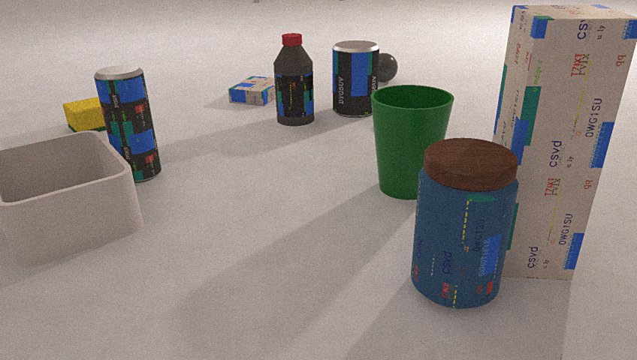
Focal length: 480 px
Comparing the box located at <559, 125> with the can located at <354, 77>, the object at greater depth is the can.
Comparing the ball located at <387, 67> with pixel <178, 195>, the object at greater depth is the ball located at <387, 67>.
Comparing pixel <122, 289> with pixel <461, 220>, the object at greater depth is pixel <122, 289>.
